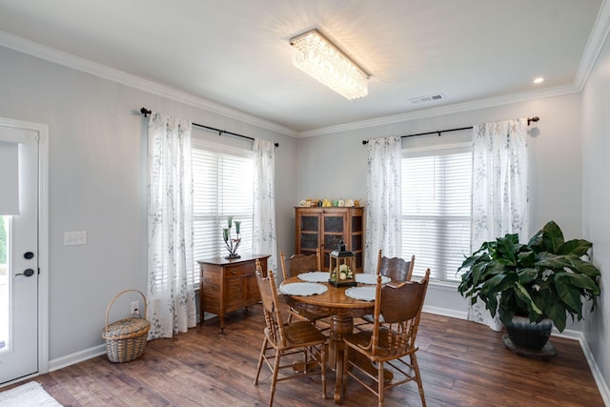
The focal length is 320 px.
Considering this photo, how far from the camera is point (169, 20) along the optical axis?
2367 mm

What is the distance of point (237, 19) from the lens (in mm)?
2361

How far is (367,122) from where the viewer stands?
5.01 metres

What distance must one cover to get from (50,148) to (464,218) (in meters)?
4.65

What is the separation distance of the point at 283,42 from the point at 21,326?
3242mm

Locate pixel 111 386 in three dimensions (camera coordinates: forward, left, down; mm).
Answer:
(2594, 1576, 1487)

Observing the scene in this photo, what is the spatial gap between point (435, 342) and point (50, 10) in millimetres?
4460

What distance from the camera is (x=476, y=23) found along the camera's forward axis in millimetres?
2410

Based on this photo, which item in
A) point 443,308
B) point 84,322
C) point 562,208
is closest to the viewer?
point 84,322

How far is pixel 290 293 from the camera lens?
251cm

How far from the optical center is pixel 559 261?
2.81 metres

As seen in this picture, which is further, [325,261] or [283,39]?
[325,261]

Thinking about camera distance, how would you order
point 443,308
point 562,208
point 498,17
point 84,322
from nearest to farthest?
point 498,17 → point 84,322 → point 562,208 → point 443,308

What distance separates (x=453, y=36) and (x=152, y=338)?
415cm

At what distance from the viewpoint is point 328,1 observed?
215cm

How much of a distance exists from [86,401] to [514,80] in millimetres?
4933

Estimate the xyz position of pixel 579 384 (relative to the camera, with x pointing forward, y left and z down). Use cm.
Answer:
(261, -225, 148)

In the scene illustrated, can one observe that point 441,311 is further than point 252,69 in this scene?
Yes

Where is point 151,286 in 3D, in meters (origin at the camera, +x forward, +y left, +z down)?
(3.51, 1.69, 0.91)

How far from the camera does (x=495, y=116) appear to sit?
4.03 metres

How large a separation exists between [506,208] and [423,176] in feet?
3.63

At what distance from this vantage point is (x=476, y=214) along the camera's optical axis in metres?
4.04

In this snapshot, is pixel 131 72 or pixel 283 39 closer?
pixel 283 39
